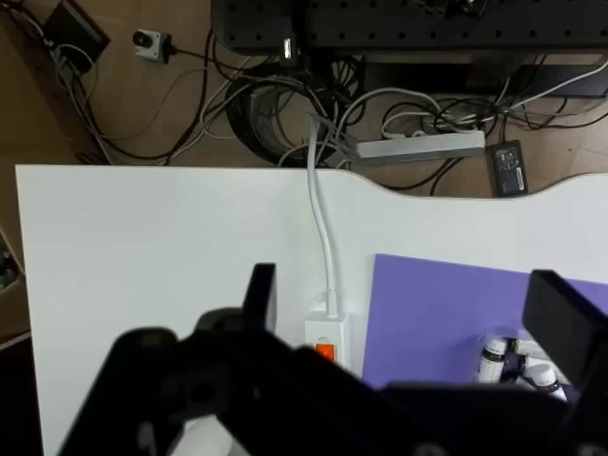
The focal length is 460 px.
Question: Find the depth of the surface at (x=261, y=148). In cm, please. Answer in a sentence.
Answer: I'd estimate 131.5 cm.

Question: What distance is the surface at (x=303, y=181) from the camera at? In cm, please. Tell me briefly.
Answer: About 55.6 cm from the camera.

Question: What's the depth of the surface at (x=461, y=96) in this frame? In cm, please. Answer in a sentence.
Answer: It's about 116.7 cm away.

Question: Length of the straight line joining the surface at (x=303, y=181) and the surface at (x=448, y=338)? In cm, please. Answer in a sentence.
Answer: I'd say 25.1 cm.

Question: Check which of the surface at (x=569, y=138) and the surface at (x=125, y=171) is farther from the camera. Answer in a sentence.
Answer: I think the surface at (x=569, y=138).

Question: What depth does the camera see the surface at (x=448, y=338) at? In cm, please. Answer in a sentence.
Answer: I'd say 53.8 cm.

